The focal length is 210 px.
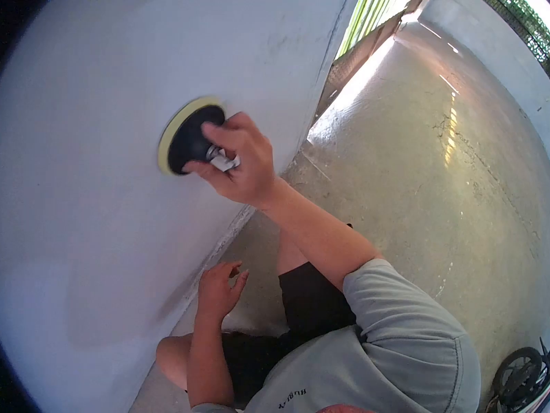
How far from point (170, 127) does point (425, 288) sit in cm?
108.9

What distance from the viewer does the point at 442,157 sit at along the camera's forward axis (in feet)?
2.980

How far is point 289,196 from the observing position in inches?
11.66

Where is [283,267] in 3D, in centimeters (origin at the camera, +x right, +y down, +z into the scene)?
(1.6, 12.5, 42.8)

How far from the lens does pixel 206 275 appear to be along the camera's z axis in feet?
1.343

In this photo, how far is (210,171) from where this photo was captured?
0.729 ft

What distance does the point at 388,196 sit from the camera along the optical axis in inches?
32.99

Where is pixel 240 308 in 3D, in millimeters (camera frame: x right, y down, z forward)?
(-136, 370, 711)

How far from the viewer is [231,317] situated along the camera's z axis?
0.704m

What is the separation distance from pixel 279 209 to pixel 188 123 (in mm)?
168

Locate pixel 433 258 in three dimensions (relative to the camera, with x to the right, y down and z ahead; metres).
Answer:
(0.740, 0.249, 0.775)

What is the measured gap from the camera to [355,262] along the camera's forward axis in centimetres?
31.6

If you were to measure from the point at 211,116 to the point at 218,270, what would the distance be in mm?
311

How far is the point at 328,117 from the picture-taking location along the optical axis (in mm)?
936

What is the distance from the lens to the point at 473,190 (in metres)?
0.875
